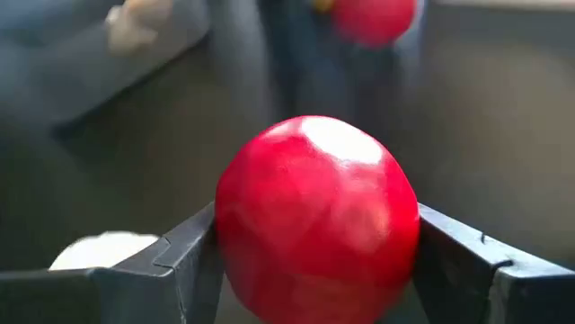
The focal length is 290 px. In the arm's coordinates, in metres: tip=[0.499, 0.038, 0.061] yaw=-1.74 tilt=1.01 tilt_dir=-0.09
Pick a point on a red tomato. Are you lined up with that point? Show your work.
Red tomato: pixel (318, 215)
Spot straight below the gripper: (320, 212)
Gap right in the image ≈ 0.000 m
Gap up in the image ≈ -0.020 m
Image right, in the arm's axes = (cos(yaw), sin(yaw)) = (cos(-1.74), sin(-1.74)) = (-0.168, -0.986)
Image up, in the arm's axes = (-sin(yaw), cos(yaw)) = (0.986, -0.168)
Move = gap right × image right + gap up × image up = 0.000 × (-0.168, -0.986) + (-0.020) × (0.986, -0.168) = (-0.020, 0.003) m
New position = tip + move = (0.499, 0.038) + (-0.020, 0.003) = (0.479, 0.041) m
Distance to move = √((-0.020)² + 0.003²) = 0.02022 m
Lined up (within 0.02 m)? 0.02022 ≥ 0.02, so no
